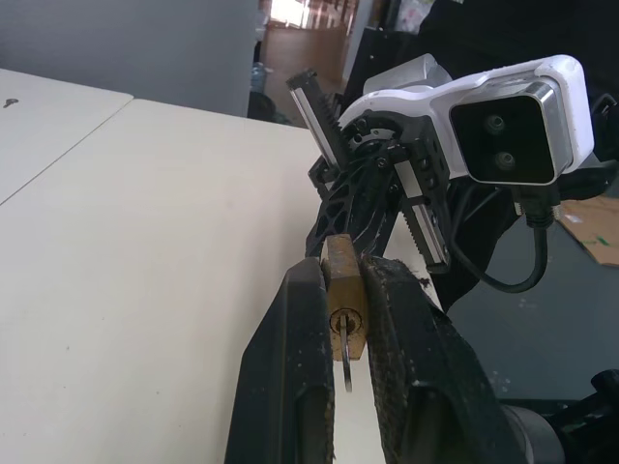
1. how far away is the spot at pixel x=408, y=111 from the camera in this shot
18.3 centimetres
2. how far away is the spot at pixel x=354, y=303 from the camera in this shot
9.3 centimetres
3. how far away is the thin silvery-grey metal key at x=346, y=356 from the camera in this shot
9.3 centimetres
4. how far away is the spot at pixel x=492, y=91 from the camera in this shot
14.8 centimetres
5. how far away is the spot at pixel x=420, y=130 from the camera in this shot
16.4 centimetres
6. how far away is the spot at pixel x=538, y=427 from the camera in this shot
36.3 centimetres
